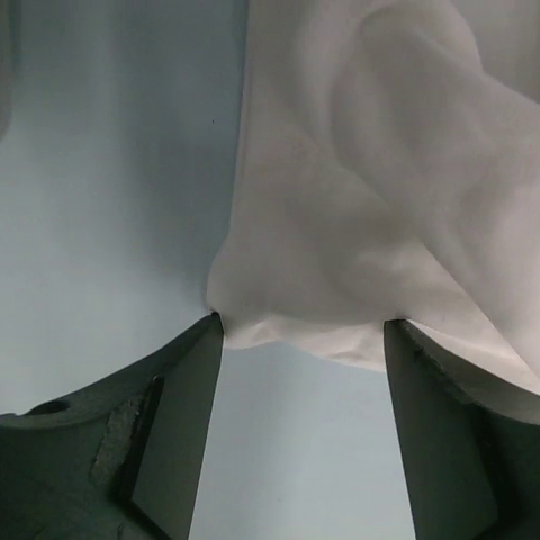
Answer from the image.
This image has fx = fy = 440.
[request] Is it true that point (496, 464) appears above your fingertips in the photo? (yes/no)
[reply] no
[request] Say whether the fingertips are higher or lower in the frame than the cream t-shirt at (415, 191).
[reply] lower
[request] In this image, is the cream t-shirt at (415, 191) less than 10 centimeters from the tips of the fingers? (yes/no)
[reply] yes
